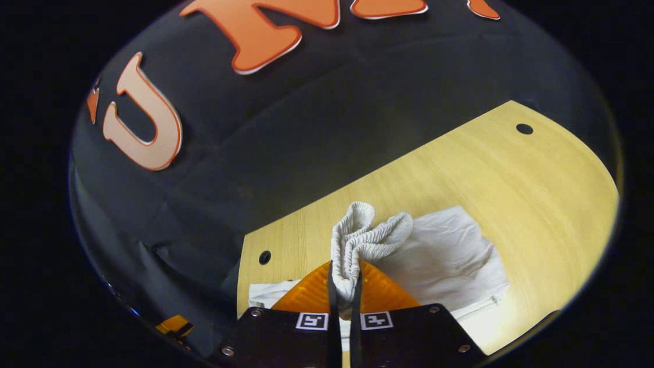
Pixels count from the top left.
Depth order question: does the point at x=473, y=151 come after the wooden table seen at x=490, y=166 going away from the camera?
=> Yes
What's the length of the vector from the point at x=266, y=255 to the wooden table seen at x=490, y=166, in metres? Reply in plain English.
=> The straight-line distance between the point at x=266, y=255 and the wooden table seen at x=490, y=166 is 0.622 metres.
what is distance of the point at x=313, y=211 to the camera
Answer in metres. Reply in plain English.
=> In camera coordinates, the point at x=313, y=211 has a depth of 0.512 metres.
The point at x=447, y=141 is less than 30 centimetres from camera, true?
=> No
